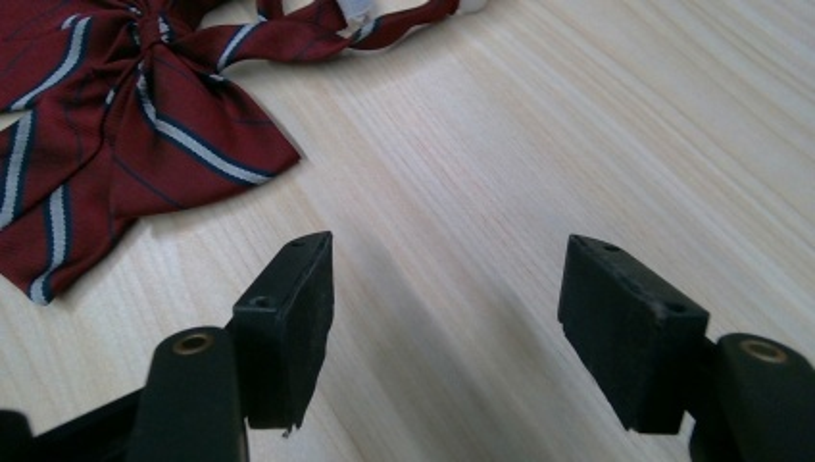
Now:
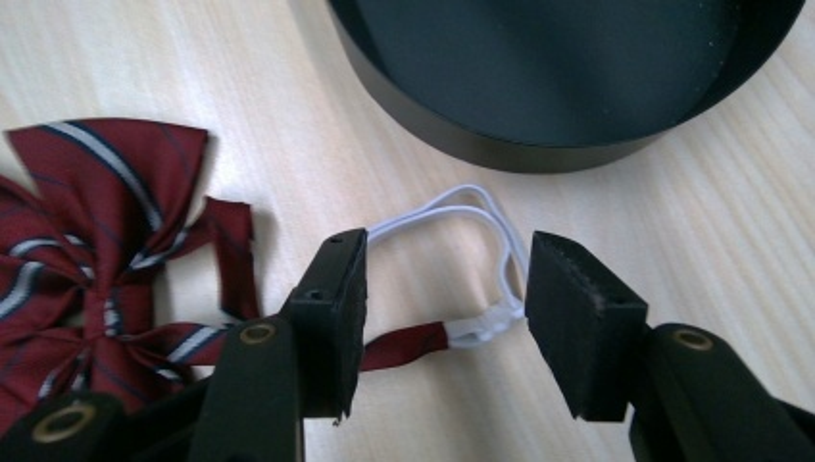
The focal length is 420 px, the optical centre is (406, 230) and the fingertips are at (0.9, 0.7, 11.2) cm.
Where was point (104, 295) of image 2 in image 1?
[156, 14]
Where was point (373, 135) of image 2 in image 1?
out of view
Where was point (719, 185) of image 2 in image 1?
out of view
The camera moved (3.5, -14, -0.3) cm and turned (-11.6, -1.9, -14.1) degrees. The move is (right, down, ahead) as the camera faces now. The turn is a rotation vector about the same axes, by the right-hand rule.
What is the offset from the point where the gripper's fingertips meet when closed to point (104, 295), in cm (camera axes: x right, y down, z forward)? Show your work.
In image 1: (156, 14)
Lens distortion: small
Without the rotation = (156, 14) rotated by (11.6, 1.9, 14.1) degrees = (216, -166)
Disparity in y = -166 − 295 = -461 px
Pixels from centre = -166 − 230 = -396 px
Depth = (focal length × move down − pixels from centre × move ahead) / disparity = (420 × (-14) − (-396) × (-0.3)) / (-461) = (-5880 − 118.8) / (-461) = -5998.8 / (-461) = 13.0 cm
Right of the camera ≈ -9.5 cm
Down from the camera ≈ 2.0 cm
From the fingertips = (right, down, depth) − fingertips = (-9.5, 2.0, 13.0) − (0.9, 0.7, 11.2) = (-10.4, 1.3, 1.8) cm
Would closing now pinch that exact spot? no
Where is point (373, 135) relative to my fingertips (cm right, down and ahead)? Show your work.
In image 1: out of view, so can't triangulate
Estimated depth ≈ 15.2 cm
Right of the camera = (x − centre x) × depth / focal length = (373 − 406) × 15.2 / 420 = -1.2 cm
Down from the camera = (y − centre y) × depth / focal length = (135 − 230) × 15.2 / 420 = -3.4 cm
From the fingertips = (right, down, depth) − fingertips = (-1.2, -3.4, 15.2) − (0.9, 0.7, 11.2) = (-2.1, -4.1, 4.0) cm
Would closing now pinch that exact spot? no
